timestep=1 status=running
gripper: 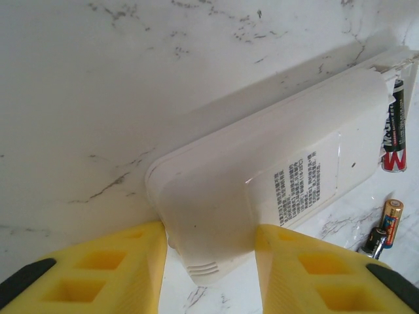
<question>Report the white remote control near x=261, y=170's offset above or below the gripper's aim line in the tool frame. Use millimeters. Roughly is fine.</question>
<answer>Up by 30 millimeters.</answer>
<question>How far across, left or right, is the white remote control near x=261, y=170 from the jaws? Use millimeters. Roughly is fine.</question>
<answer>Right by 16 millimeters.</answer>
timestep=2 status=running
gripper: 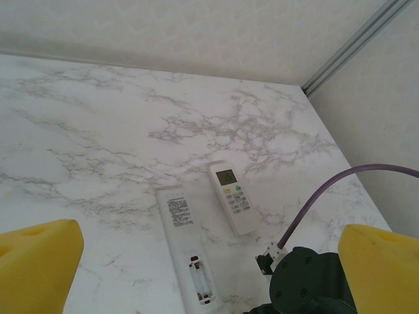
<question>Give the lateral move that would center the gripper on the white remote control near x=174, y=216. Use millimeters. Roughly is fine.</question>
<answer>Left by 54 millimeters.</answer>
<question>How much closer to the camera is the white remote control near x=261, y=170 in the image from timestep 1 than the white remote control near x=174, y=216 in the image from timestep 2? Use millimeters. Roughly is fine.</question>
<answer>295 millimeters.</answer>
